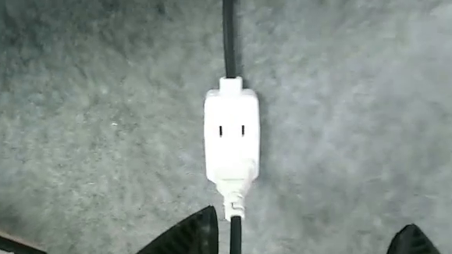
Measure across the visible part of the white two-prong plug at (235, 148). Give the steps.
Actual size ≈ 3.2 cm
Endpoints: (204, 148), (259, 148)
Size in pixels = 259 − 204 = 55 px
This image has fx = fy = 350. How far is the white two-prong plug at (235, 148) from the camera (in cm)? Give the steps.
Distance = focal length × actual size / size in pixels = 350 × 3.2 / 55 = 20.4 cm
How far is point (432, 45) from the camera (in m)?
0.218
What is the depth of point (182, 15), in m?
0.194
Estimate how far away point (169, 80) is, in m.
0.208
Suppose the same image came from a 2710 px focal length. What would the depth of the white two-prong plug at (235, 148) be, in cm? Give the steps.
Distance = focal length × actual size / size in pixels = 2710 × 3.2 / 55 = 157.7 cm
